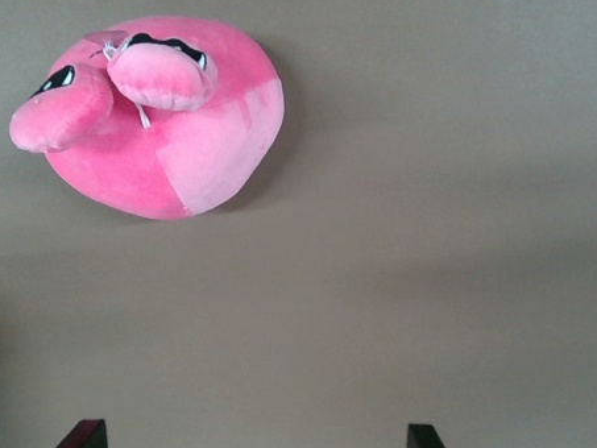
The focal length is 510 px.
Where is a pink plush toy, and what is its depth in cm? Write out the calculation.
Position in the image: (185, 140)
Edges: (72, 46), (248, 176)
Apparent size = sqrt((248 - 72)**2 + (176 - 46)**2) = 219 px
Actual size ~ 14.9 cm
Depth = focal length * actual size / apparent size = 510 * 14.9 / 219 = 34.7 cm
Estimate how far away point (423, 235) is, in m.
0.494
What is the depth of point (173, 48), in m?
0.277
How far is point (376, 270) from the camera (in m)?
0.504
